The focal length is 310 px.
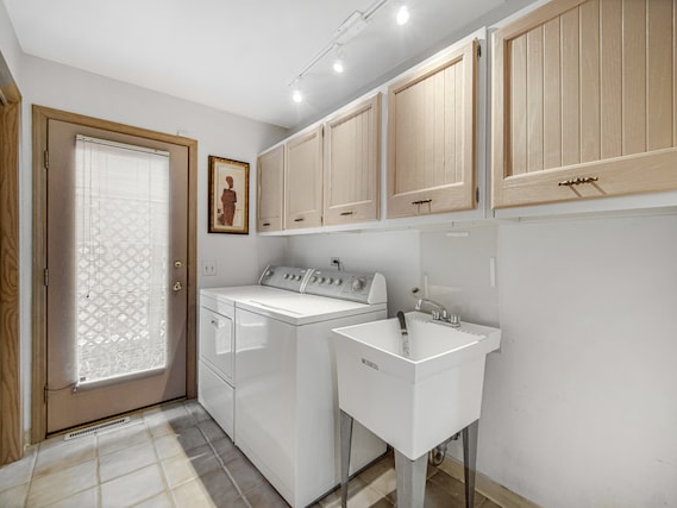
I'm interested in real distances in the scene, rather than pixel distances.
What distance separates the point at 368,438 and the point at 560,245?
1.39 metres

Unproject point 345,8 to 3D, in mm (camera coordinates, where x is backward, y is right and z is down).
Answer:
(-1534, 39, -1195)

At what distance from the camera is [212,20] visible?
1644mm

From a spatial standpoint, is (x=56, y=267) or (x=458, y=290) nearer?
(x=458, y=290)

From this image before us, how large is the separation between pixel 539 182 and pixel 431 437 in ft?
3.22

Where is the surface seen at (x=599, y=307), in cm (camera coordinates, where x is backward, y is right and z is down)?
(-121, 103, 21)

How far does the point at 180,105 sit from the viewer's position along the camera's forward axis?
2.51 m

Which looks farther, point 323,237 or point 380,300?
point 323,237

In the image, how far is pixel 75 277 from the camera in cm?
212

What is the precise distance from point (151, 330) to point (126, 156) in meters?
1.27

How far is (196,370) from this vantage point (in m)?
2.56

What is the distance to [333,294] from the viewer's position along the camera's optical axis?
2066mm

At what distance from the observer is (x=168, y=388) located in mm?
2453

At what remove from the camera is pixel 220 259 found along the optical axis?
2702 millimetres

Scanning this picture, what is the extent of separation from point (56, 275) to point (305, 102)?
211 cm

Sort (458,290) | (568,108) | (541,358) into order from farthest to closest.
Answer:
(458,290), (541,358), (568,108)

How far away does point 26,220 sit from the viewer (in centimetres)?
196

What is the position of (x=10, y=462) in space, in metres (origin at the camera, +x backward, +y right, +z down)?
(-1.84, -1.85, 1.18)

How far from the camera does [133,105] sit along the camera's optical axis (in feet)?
7.62

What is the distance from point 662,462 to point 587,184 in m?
1.04

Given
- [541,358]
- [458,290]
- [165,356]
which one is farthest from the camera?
[165,356]

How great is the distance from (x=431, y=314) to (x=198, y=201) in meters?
2.02

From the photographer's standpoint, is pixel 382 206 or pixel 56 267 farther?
pixel 56 267
